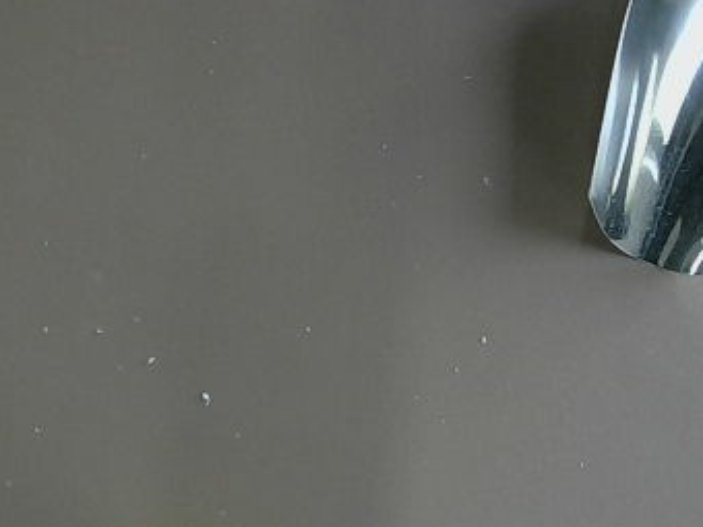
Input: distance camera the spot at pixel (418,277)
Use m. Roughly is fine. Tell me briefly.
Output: Approximately 0.38 meters.
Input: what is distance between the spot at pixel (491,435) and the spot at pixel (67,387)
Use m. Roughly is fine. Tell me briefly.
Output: Roughly 0.17 meters.
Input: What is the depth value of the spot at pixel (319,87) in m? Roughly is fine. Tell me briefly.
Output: 0.39 meters from the camera.
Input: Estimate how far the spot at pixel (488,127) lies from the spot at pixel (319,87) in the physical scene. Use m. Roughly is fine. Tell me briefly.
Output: Best guess: 0.07 meters.
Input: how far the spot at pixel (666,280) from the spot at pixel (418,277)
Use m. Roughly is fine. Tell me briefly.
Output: About 0.10 meters, straight-line.
